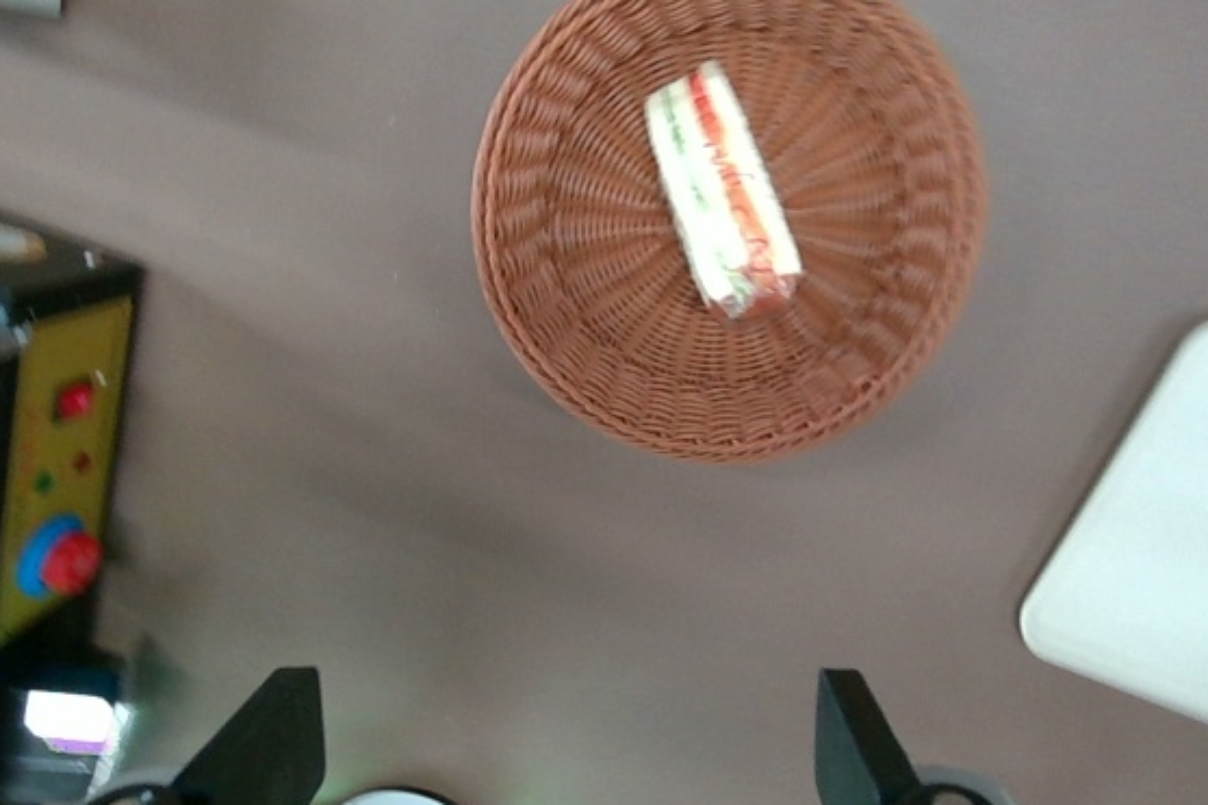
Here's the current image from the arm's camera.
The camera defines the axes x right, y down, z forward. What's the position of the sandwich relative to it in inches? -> (1.7, -4.5, 17.4)
